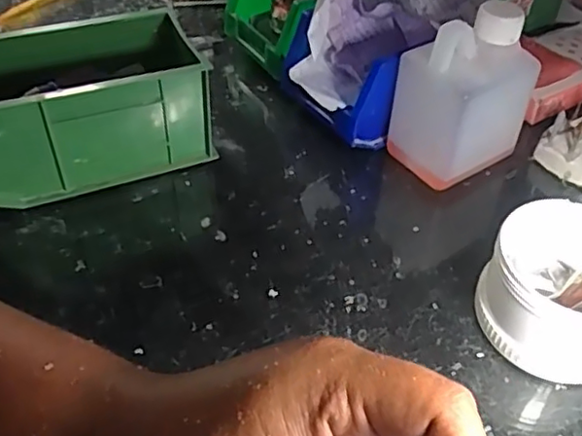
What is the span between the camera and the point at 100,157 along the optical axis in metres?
0.454

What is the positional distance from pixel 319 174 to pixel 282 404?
0.965 ft

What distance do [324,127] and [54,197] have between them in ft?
0.701

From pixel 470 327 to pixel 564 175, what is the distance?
0.561ft

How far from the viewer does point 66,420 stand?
0.248m

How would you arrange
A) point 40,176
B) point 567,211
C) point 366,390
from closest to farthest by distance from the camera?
point 366,390
point 567,211
point 40,176

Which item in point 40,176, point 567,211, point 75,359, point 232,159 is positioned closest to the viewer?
point 75,359

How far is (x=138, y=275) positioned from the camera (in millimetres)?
413

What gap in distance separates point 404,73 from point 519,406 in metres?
0.240

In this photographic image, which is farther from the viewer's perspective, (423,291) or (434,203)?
(434,203)

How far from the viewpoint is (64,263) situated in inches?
16.54

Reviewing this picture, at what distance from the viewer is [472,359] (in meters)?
0.372

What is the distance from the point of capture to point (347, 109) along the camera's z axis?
18.67 inches

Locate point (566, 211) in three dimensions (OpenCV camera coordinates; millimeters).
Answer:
(177, -4, 386)

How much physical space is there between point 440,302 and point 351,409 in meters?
0.210

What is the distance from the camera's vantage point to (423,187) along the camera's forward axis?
18.85 inches

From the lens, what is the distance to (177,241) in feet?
1.432

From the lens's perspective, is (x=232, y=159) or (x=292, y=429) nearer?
(x=292, y=429)

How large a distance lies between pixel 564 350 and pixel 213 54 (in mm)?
433

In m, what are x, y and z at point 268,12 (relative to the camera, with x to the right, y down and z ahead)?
(-0.021, -0.194, 0.575)

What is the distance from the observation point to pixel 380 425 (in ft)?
0.669

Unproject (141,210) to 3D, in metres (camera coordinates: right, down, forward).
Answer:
(-0.108, -0.006, 0.460)

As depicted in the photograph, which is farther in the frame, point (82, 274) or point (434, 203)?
point (434, 203)
